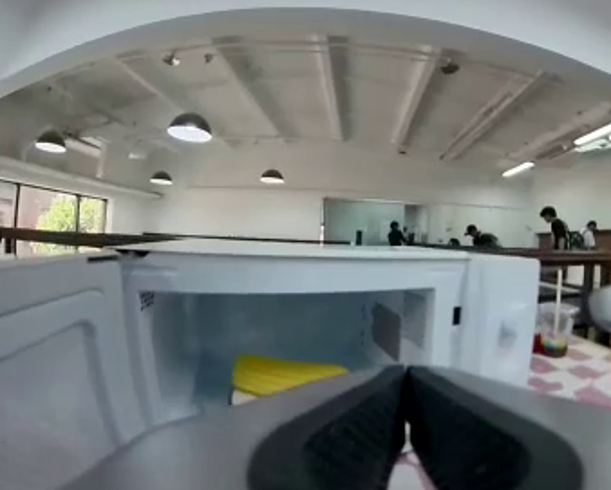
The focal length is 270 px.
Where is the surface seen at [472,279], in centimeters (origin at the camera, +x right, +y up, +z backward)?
(17.7, -4.0, -25.5)

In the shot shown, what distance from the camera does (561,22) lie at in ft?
2.666

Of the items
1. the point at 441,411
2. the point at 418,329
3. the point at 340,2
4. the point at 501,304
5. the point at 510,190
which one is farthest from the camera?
the point at 510,190

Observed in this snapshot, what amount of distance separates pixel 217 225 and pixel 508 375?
451.6 cm

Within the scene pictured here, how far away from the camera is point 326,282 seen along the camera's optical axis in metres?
0.242

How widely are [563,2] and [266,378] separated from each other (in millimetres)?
2255

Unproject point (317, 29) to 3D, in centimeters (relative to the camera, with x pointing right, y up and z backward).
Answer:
(-0.8, 109.2, -120.2)

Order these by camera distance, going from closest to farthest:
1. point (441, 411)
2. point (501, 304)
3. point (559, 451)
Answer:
point (559, 451) < point (441, 411) < point (501, 304)

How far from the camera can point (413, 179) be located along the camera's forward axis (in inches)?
159.16

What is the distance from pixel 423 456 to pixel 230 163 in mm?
4722

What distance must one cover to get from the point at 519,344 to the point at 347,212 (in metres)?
4.065

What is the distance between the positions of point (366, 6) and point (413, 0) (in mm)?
240

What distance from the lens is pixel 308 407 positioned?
76 millimetres

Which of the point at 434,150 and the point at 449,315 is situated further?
the point at 434,150

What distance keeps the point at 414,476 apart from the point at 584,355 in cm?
54.4

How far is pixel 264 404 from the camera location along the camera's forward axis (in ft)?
0.263

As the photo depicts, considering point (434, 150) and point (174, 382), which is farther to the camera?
point (434, 150)

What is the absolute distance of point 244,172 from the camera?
14.437 ft

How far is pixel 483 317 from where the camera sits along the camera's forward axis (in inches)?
9.48

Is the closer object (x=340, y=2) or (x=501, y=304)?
(x=501, y=304)

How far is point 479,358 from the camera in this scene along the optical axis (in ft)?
0.792

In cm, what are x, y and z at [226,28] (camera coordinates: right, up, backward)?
(-48.5, 111.1, -125.8)

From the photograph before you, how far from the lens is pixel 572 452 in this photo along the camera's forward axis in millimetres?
32
